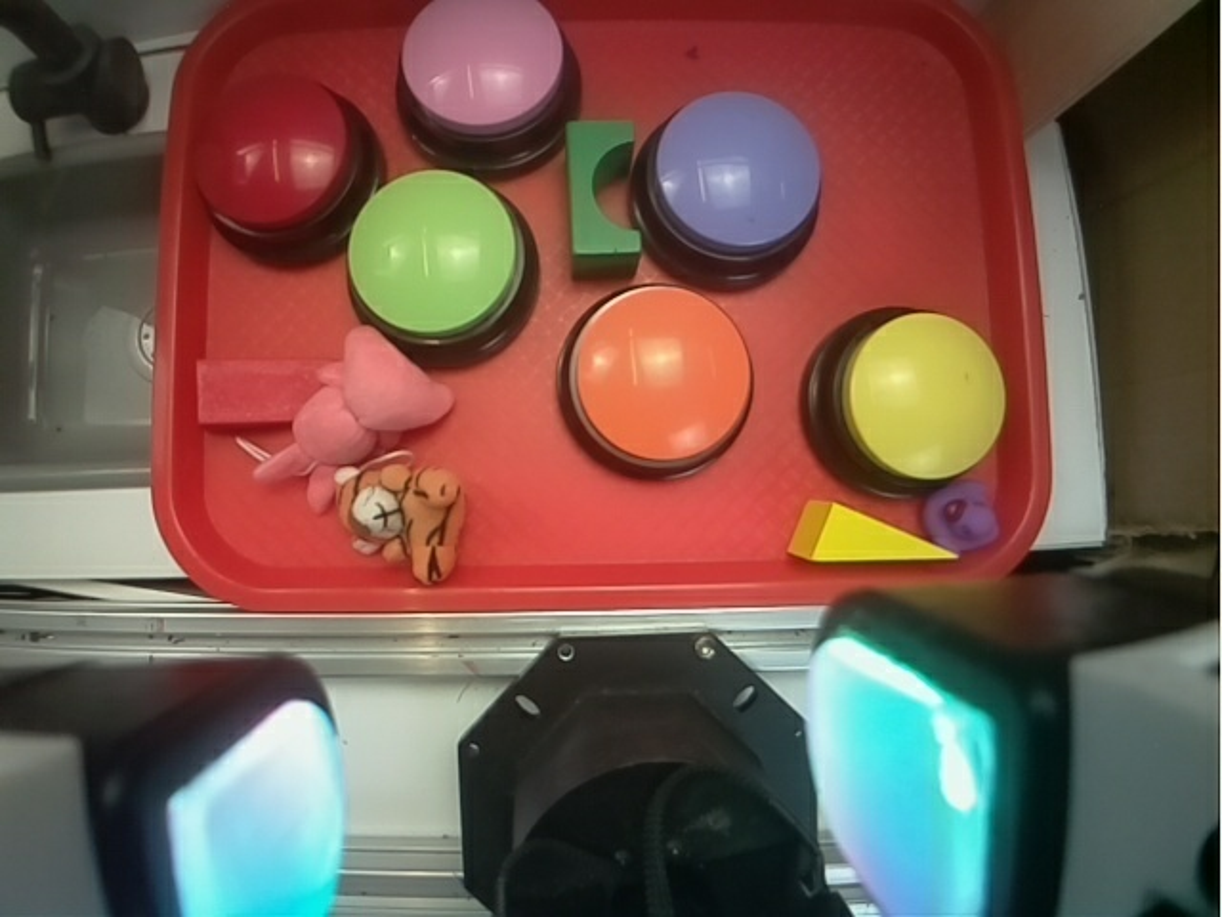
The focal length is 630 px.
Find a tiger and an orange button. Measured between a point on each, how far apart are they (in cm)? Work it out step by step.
Tiger: at (407, 511), depth ≈ 25.6 cm
Orange button: at (661, 375), depth ≈ 25.4 cm
Difference in the image plane ≈ 11.6 cm
Depth difference = 25.6 - 25.4 = 0.2 cm
Straight-line distance = √(difference in the image plane² + depth difference²) = √(11.6² + 0.2²) = 11.6 cm
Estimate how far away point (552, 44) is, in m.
0.250
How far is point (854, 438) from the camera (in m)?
0.258
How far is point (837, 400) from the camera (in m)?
0.262
